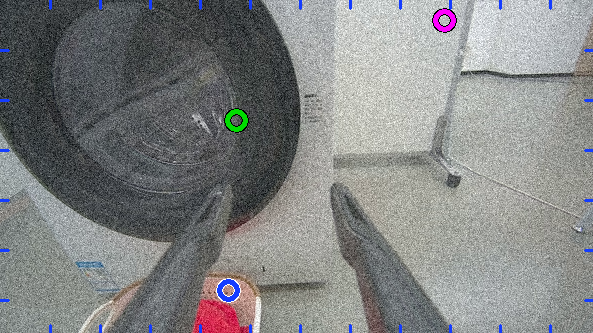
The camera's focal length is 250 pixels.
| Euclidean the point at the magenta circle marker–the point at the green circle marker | 89.1 centimetres |
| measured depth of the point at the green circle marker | 42.5 centimetres |
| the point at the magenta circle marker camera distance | 90.5 centimetres |
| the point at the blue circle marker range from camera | 50.7 centimetres |
